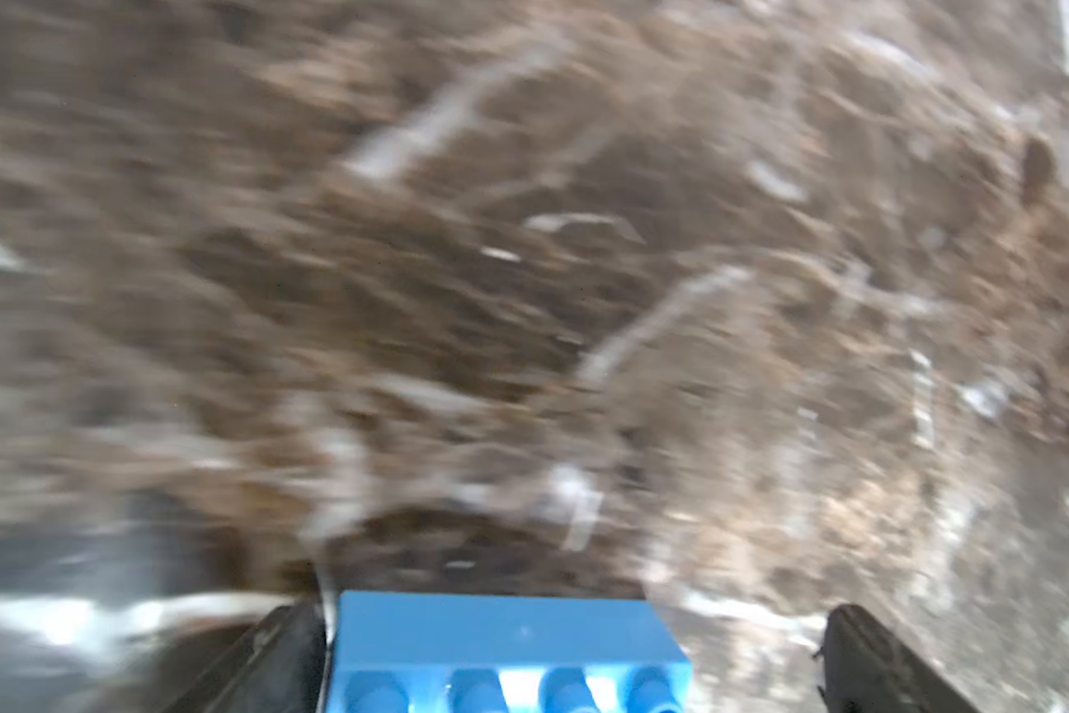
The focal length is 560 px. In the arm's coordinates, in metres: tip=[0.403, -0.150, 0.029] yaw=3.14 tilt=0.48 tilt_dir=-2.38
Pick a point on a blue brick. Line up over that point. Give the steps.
Blue brick: pixel (501, 700)
Where the gripper would land: (544, 593)
Gap right in the picture ≈ -0.012 m
Gap up in the picture ≈ -0.005 m
Picture right, in the arm's axes = (cos(yaw), sin(yaw)) = (cos(3.14), sin(3.14)) = (-1.000, 0.002)
Picture up, in the arm's axes = (-sin(yaw), cos(yaw)) = (-0.002, -1.000)
Move = gap right × picture right + gap up × picture up = -0.012 × (-1.000, 0.002) + (-0.005) × (-0.002, -1.000) = (0.012, 0.005) m
Target = tip + move = (0.403, -0.150) + (0.012, 0.005) = (0.415, -0.145) m
Length of the move = √(0.012² + 0.005²) = 0.013 m
Lined up before the move (within 0.02 m)? 0.013 < 0.02, so yes
